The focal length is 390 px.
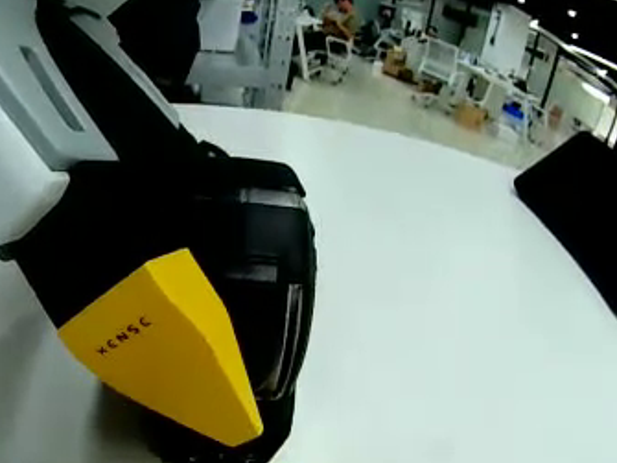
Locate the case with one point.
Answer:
[610, 225]

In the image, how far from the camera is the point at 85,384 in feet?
0.43

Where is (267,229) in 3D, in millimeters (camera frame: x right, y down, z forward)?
(-11, 0, 102)

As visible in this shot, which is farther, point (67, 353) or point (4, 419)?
point (67, 353)

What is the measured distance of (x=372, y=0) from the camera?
497.1cm

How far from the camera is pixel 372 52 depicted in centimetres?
490.2

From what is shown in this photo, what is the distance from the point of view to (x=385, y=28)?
16.435ft

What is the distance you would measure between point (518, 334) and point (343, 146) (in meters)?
0.26

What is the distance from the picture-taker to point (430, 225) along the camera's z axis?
12.17 inches

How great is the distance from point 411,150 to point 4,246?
0.46 meters

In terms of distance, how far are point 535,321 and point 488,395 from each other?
9.7 centimetres

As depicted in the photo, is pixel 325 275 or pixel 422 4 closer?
pixel 325 275

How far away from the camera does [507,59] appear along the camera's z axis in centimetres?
462.4

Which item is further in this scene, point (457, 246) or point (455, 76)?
point (455, 76)

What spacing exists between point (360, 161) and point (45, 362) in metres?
0.33

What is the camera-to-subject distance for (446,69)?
394.6 cm

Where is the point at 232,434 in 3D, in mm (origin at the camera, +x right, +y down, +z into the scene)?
(-16, 47, 81)

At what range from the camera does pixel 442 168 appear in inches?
17.42
